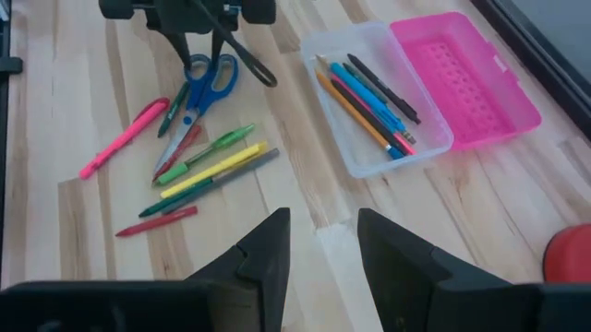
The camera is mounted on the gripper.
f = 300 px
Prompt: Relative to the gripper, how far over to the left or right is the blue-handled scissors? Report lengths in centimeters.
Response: 12.8 cm left.

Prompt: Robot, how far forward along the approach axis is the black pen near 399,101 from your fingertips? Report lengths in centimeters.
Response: Roughly 30.8 cm.

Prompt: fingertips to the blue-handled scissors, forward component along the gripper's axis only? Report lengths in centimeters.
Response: Roughly 31.3 cm.

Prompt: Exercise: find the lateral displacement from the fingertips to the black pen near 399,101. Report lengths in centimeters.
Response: 12.6 cm right.

